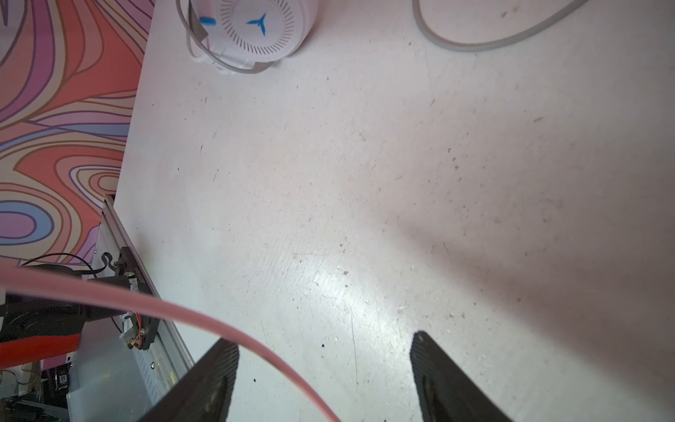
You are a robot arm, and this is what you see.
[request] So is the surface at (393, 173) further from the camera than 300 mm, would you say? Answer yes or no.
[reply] No
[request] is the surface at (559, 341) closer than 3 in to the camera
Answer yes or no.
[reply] No
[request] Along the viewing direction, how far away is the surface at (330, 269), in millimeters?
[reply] Roughly 195 mm from the viewpoint.
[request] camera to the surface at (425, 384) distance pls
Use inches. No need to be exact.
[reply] 3 in from the camera.
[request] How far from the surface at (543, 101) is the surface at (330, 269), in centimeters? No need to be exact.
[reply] Approximately 17 cm.
